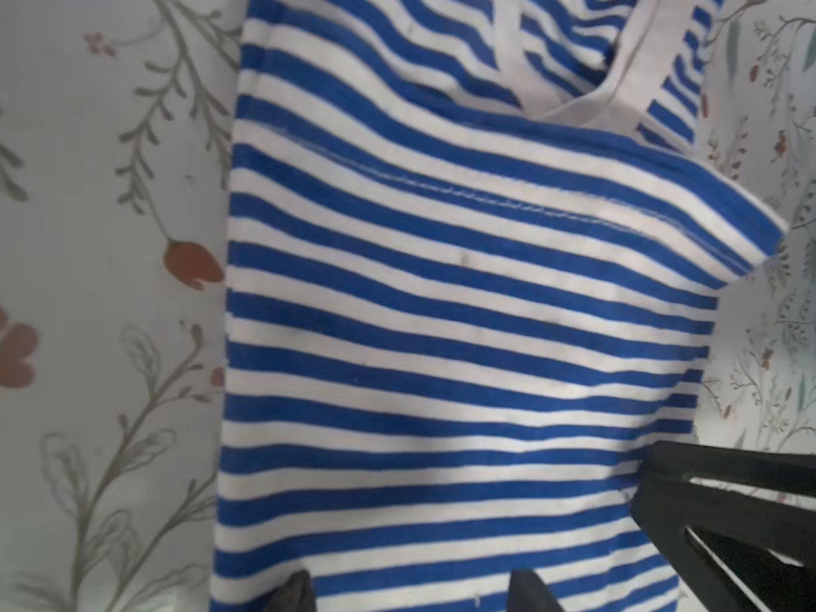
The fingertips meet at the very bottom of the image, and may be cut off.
**from the fingertips, is the striped cloth at (x=485, y=254) under 200 mm away
Reply YES or NO.**
YES

